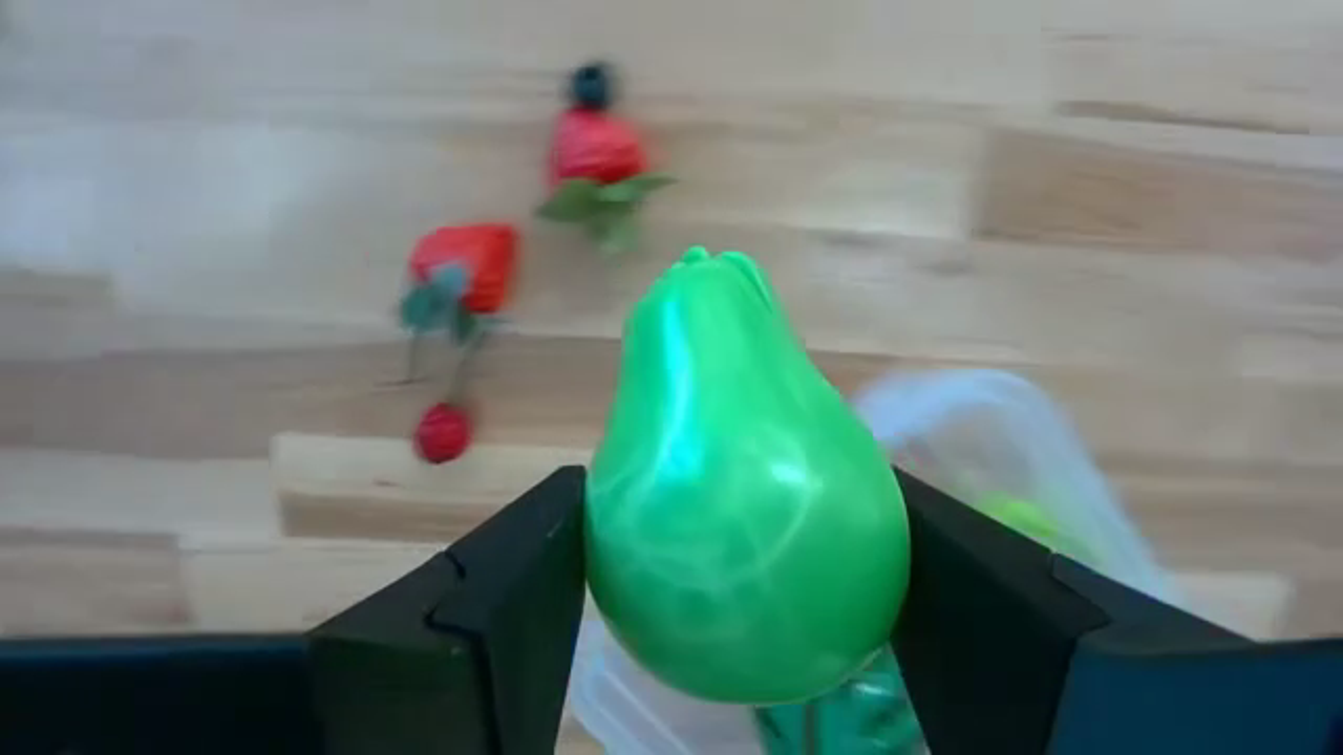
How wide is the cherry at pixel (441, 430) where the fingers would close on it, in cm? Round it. 2 centimetres or so.
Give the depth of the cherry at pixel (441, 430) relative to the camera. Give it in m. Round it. It's 0.24 metres away.
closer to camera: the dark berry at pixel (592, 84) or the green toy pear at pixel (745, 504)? The nearer one is the green toy pear.
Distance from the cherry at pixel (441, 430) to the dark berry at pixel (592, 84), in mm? Close to 129 millimetres.
